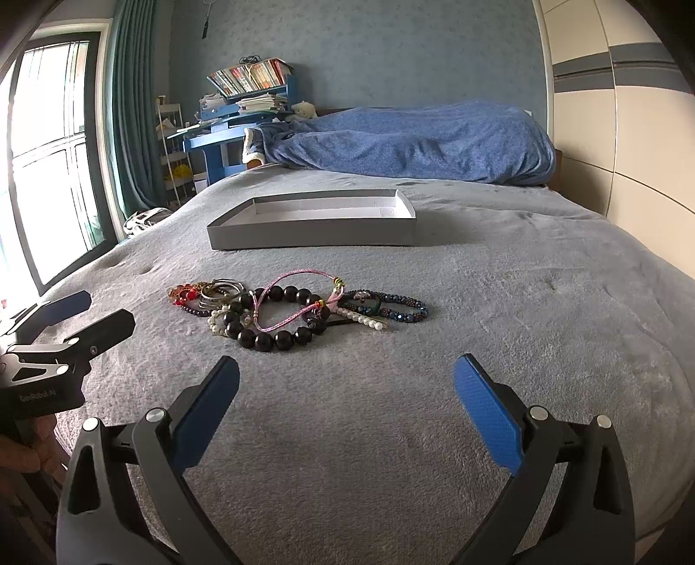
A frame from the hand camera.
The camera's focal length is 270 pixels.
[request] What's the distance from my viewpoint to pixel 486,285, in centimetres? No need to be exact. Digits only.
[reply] 25
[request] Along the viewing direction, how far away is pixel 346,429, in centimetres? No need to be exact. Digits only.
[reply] 13
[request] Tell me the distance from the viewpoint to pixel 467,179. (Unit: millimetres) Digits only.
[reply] 899
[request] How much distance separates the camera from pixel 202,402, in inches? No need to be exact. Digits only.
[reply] 3
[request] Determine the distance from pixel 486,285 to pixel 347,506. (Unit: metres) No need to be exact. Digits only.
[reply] 0.23
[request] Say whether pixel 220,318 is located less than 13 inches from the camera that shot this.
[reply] yes
